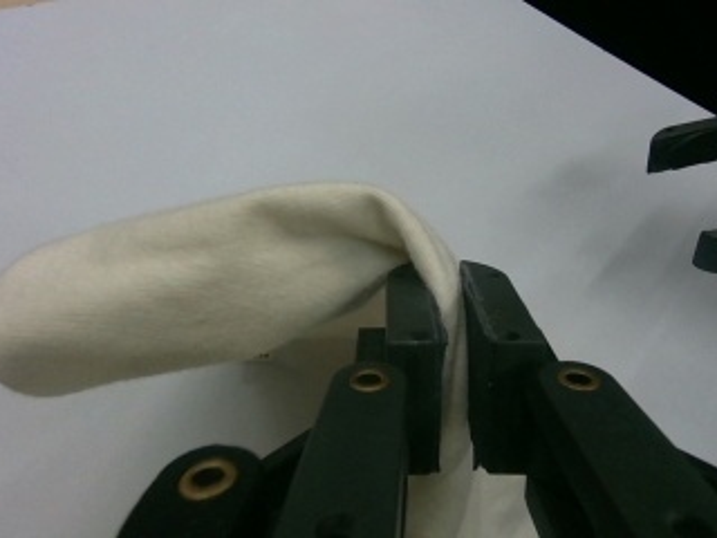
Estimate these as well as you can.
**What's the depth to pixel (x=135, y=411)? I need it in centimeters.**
19.4 centimeters

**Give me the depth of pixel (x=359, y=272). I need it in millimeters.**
117 millimeters

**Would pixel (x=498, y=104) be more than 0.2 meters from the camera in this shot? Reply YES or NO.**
YES

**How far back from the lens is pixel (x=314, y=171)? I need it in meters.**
0.289 meters

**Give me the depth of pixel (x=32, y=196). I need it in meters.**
0.248 meters

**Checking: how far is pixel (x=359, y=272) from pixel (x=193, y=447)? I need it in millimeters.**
116 millimeters

